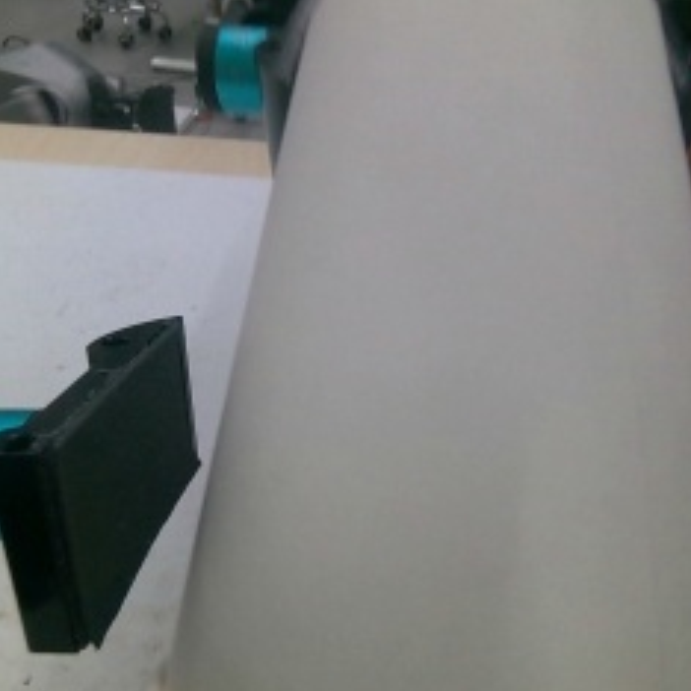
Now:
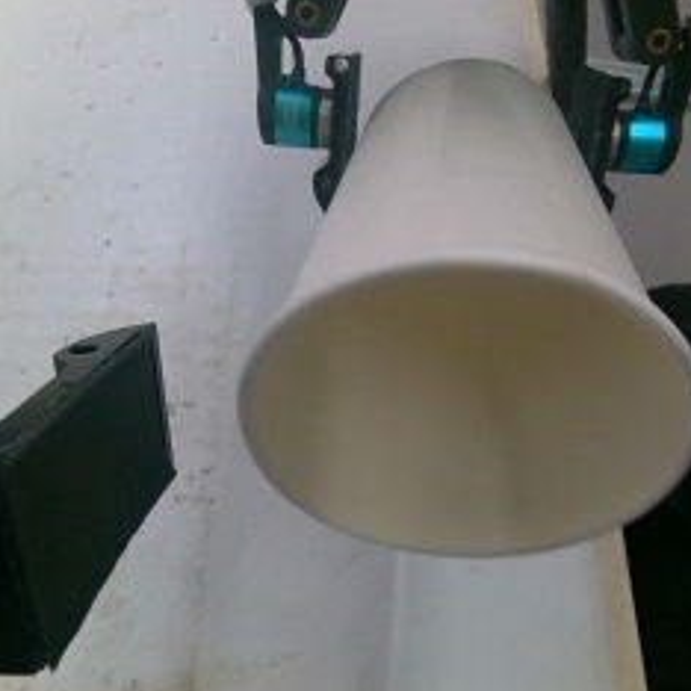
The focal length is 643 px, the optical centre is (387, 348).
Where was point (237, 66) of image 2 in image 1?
[214, 332]
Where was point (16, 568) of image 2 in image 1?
on the gripper
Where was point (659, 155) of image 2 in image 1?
moved
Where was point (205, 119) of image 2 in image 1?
hidden
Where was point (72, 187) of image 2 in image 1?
hidden
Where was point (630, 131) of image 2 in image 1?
moved
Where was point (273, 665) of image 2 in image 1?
out of view
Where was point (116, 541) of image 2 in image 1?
on the gripper
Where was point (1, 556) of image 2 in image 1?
on the gripper
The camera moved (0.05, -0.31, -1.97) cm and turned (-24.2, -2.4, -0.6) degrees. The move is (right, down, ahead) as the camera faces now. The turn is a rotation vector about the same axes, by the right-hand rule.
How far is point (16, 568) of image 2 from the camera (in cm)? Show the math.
Same point in image 1: it moves with the camera, so can't triangulate
Depth ≈ 6.7 cm
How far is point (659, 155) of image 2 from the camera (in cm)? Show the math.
Same point in image 1: it moved, so can't triangulate
Depth ≈ 15.9 cm
